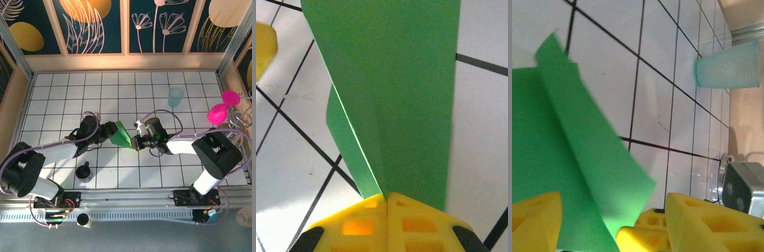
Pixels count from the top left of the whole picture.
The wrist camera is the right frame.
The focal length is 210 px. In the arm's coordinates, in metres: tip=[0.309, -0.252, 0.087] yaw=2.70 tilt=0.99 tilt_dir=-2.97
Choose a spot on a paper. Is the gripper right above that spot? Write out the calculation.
Paper: at (521, 136)
Where the gripper would land: (525, 180)
Gap right in the image ≈ -0.004 m
Gap up in the image ≈ 0.030 m
Image right, in the arm's axes = (cos(yaw), sin(yaw)) = (cos(2.70), sin(2.70)) = (-0.904, 0.427)
Image up, in the arm's axes = (-sin(yaw), cos(yaw)) = (-0.427, -0.904)
Move = gap right × image right + gap up × image up = -0.004 × (-0.904, 0.427) + 0.030 × (-0.427, -0.904) = (-0.009, -0.029) m
Goal = tip + move = (0.309, -0.252) + (-0.009, -0.029) = (0.300, -0.281) m
Length of the move = √((-0.009)² + (-0.029)²) = 0.030 m
Lined up (within 0.02 m)? 0.030 ≥ 0.02, so no
